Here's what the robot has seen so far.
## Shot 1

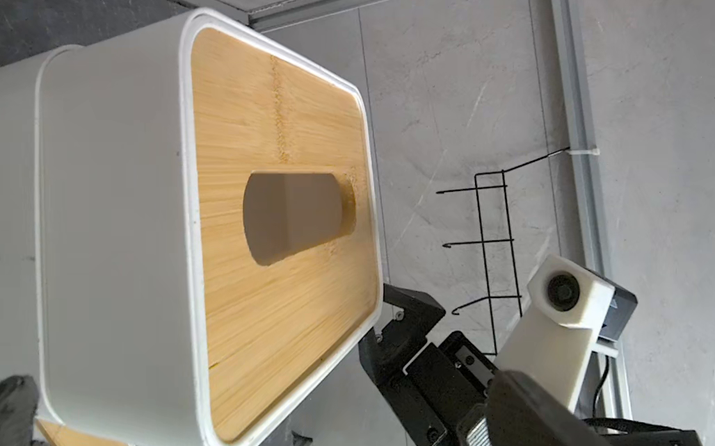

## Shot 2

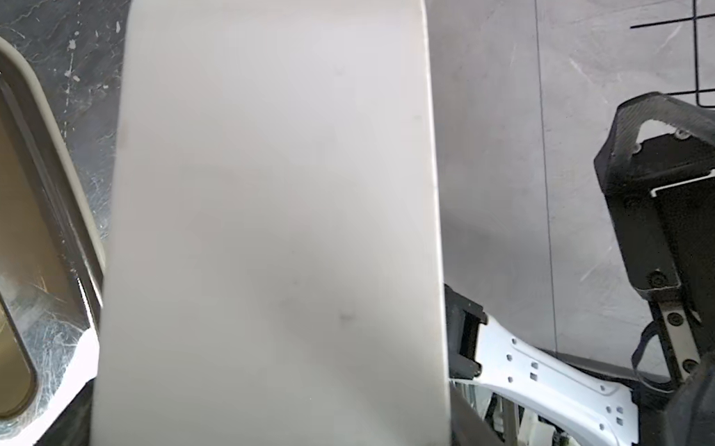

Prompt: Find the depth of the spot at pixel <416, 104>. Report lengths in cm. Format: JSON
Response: {"estimate_cm": 7.7}

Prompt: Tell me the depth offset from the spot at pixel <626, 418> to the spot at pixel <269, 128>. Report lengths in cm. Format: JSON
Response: {"estimate_cm": -45.6}

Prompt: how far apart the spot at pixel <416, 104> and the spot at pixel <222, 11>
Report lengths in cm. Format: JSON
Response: {"estimate_cm": 3.7}

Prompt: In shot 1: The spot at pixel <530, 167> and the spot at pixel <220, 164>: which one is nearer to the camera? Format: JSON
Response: {"estimate": "spot at pixel <220, 164>"}

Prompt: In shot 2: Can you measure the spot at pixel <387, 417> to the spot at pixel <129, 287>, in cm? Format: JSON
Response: {"estimate_cm": 4.2}

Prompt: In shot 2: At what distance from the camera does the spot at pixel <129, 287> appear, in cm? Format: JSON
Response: {"estimate_cm": 7.0}

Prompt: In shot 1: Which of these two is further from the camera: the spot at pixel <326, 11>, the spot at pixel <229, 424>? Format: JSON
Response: {"estimate": "spot at pixel <326, 11>"}

